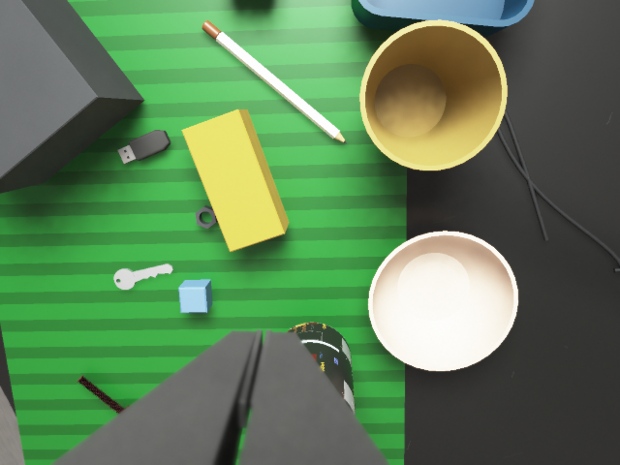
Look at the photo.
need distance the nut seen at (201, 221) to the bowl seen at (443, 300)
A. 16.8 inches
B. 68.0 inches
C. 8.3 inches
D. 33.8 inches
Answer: C
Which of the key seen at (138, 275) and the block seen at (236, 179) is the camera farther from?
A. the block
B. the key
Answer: B
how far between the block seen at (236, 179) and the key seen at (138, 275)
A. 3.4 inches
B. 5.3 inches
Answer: B
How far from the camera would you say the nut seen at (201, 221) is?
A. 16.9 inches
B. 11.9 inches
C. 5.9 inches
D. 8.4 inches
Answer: A
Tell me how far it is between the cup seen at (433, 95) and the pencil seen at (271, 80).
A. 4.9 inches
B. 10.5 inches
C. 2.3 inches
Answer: A
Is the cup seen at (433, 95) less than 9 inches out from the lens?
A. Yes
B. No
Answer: B
